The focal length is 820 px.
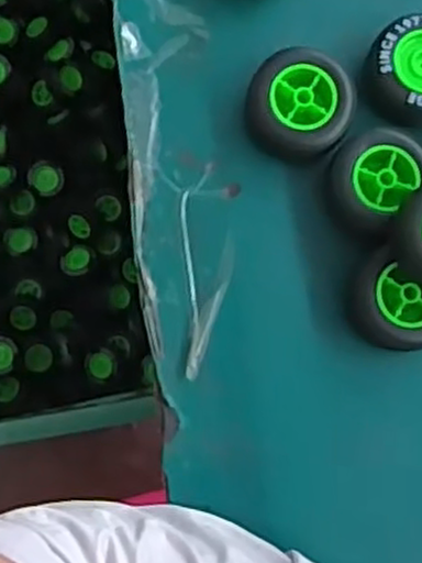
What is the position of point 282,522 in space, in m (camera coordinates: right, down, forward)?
(0.033, 0.111, 0.374)

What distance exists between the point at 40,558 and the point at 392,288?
188mm

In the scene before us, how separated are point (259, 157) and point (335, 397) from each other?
11.9 cm

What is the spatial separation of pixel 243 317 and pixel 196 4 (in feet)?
0.507

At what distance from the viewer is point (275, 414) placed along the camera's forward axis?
0.381 m

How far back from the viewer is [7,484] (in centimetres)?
102.8

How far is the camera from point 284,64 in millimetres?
376

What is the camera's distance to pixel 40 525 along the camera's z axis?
302 mm

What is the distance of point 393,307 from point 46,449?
750 millimetres

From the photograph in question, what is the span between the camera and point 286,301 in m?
0.385

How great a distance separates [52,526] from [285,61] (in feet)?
0.737

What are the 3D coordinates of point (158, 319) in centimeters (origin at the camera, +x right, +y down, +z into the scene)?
(-2.4, 1.8, 37.8)

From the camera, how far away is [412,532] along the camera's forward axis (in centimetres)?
37.1

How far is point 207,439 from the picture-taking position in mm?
373

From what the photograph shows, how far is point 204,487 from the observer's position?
370mm

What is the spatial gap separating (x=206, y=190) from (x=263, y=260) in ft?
0.140

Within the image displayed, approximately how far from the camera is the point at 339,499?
1.234ft

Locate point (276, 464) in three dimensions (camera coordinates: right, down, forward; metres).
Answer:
(0.030, 0.085, 0.377)
